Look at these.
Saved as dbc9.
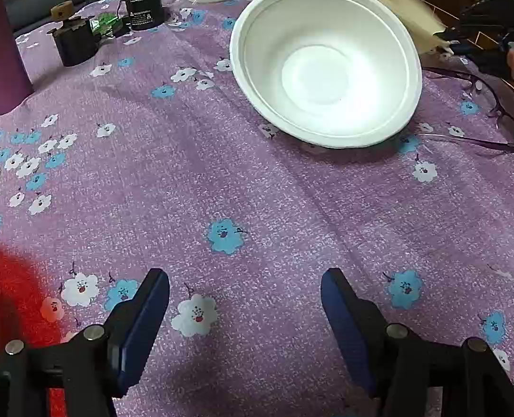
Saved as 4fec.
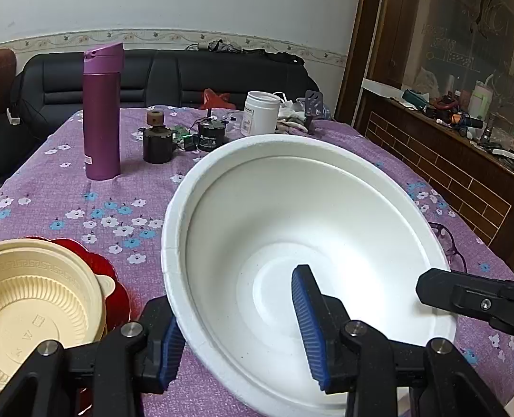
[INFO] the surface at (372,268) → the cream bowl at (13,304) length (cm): 29.0
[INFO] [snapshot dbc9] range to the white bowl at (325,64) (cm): 23.8
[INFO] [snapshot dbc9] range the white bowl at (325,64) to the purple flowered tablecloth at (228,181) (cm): 14.5
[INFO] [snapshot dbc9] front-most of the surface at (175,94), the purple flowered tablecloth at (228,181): purple flowered tablecloth at (228,181)
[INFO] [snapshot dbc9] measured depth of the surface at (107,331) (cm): 7.5
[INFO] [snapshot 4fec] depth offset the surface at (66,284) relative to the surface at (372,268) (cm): 4.1
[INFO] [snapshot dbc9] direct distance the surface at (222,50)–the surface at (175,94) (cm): 9.9
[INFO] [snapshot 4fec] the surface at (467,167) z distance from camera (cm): 94.1
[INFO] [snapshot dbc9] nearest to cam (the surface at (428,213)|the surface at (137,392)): surface at (137,392)
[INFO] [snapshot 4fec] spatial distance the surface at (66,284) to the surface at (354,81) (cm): 194.6
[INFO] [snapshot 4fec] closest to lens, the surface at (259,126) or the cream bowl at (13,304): cream bowl at (13,304)
